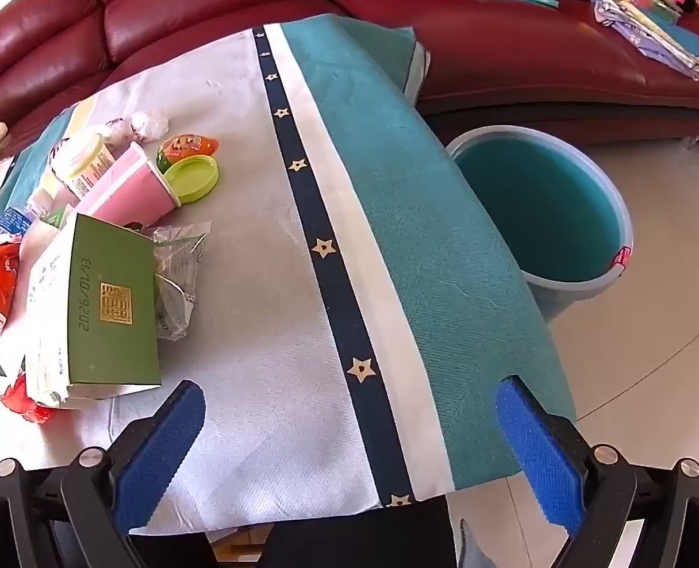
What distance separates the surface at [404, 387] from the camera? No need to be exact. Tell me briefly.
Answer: About 20 centimeters from the camera.
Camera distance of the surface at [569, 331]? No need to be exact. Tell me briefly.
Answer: That's 68 centimeters.
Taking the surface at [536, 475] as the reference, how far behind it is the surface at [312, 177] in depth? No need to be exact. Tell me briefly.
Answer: The surface at [312, 177] is 20 centimeters farther back.
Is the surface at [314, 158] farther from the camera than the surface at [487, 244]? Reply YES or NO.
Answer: YES
